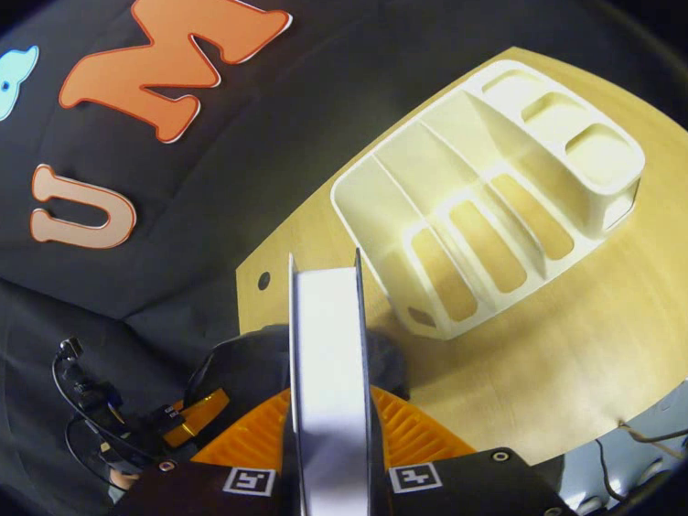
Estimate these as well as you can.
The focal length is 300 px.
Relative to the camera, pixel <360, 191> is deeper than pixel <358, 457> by thirty-one centimetres.
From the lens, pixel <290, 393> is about thirteen centimetres away.
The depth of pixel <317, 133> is sixty centimetres.
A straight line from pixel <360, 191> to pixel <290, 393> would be thirty-three centimetres long.
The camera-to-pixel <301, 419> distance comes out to eleven centimetres.
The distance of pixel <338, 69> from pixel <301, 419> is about sixty-one centimetres.
